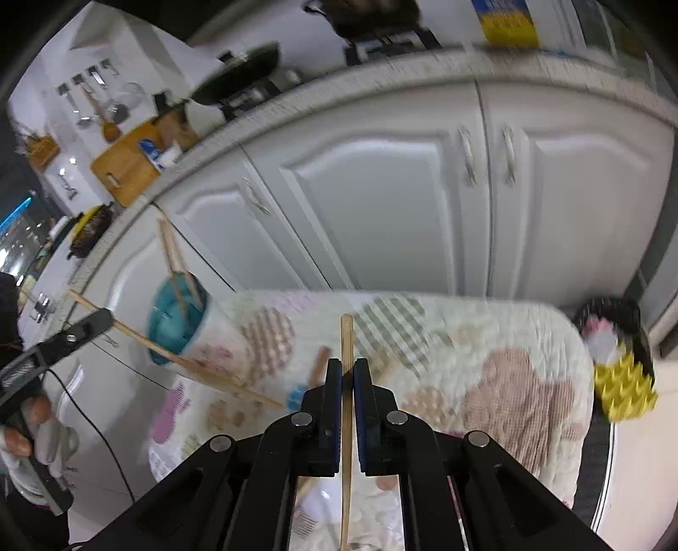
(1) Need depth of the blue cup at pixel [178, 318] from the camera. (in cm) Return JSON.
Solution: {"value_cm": 32.3}
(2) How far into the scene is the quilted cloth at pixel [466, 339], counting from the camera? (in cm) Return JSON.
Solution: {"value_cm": 25.3}
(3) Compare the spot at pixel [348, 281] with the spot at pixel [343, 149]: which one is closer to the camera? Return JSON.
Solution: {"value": "spot at pixel [343, 149]"}
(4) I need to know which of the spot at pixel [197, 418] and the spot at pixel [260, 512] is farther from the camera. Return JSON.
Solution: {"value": "spot at pixel [197, 418]"}
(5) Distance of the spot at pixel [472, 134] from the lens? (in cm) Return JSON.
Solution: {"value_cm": 30.2}
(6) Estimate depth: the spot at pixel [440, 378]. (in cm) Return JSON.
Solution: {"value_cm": 24.0}
